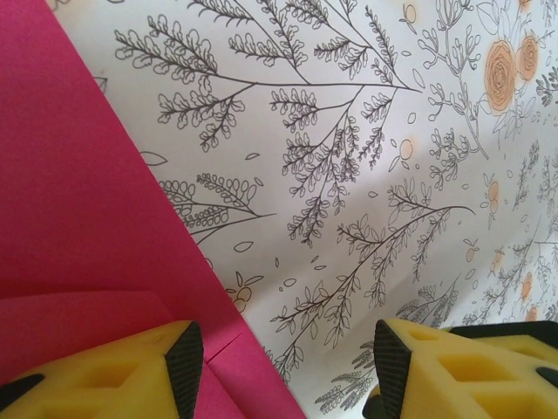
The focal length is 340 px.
Please report the distance between the lens and pixel 515,127.
(A) 0.111 m (B) 0.212 m (C) 0.780 m (D) 0.407 m
-> B
Is it the case that pixel 443,120 lies farther from the camera than pixel 147,30?
(A) No (B) Yes
-> B
How far back from the lens is pixel 127,361?
(A) 0.124 m (B) 0.070 m
-> B
For this image, determine the depth of pixel 60,151.
(A) 0.022 m (B) 0.040 m (C) 0.070 m (D) 0.013 m
-> C
